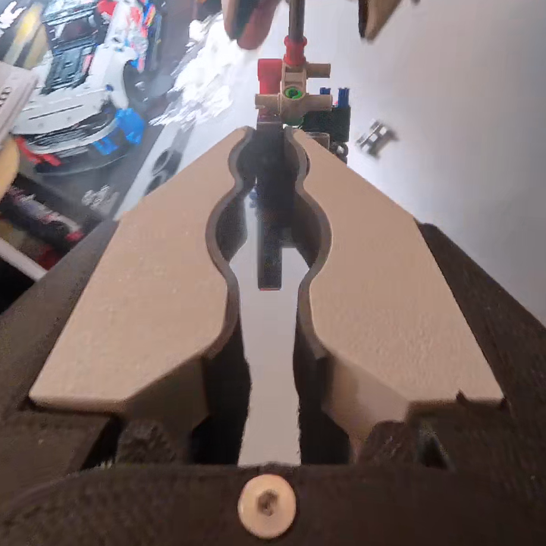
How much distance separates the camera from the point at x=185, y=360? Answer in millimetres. About 73 mm
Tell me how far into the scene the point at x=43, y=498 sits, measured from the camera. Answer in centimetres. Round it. About 6 cm
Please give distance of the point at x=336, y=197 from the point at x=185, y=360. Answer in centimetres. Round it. About 5 cm
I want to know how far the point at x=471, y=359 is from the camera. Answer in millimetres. About 74 mm
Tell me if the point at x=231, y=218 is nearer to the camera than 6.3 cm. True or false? False
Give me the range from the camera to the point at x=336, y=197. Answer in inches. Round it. About 4 in
